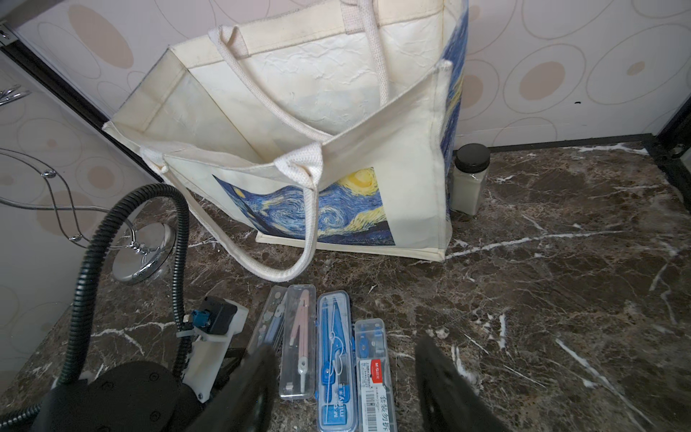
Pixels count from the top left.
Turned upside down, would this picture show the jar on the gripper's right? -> No
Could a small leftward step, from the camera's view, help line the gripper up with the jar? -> No
